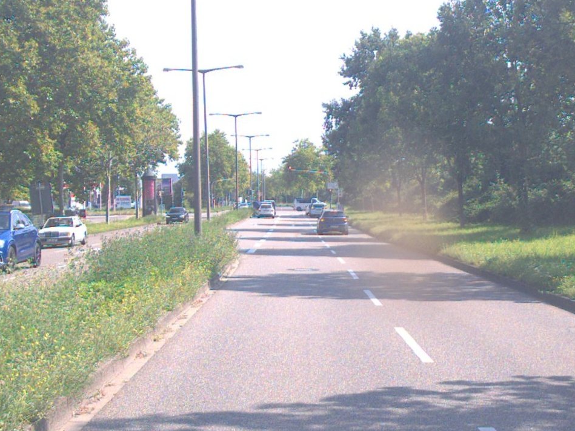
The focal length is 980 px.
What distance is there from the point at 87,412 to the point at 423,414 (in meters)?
2.52

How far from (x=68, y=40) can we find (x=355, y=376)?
127ft

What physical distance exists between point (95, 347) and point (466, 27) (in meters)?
28.4

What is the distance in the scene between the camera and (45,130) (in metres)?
53.3

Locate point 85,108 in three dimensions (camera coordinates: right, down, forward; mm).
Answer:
(-10444, -5291, 50514)

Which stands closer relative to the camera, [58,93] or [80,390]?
[80,390]

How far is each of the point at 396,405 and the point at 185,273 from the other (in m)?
9.12

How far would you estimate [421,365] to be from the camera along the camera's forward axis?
31.5 ft

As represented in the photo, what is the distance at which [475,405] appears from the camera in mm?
7745

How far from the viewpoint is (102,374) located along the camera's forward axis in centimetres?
828

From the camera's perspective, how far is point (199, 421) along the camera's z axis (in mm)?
7090

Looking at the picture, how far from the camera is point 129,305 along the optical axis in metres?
11.4

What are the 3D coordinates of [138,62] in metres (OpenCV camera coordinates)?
(-9.43, -9.22, 61.89)

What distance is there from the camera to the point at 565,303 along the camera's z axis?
52.9 feet

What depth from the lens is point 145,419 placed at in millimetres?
7157

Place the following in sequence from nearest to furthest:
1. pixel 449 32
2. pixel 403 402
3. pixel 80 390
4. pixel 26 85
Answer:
pixel 80 390
pixel 403 402
pixel 449 32
pixel 26 85

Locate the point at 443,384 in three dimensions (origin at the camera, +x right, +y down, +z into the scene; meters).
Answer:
(1.38, 1.43, 8.65)

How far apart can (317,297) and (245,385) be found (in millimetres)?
8386

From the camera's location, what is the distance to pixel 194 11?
29.0 m

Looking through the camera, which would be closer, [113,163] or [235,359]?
[235,359]

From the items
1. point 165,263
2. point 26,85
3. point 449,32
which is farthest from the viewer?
point 26,85

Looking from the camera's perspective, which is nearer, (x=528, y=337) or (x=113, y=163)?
(x=528, y=337)

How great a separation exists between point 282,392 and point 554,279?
10628 millimetres
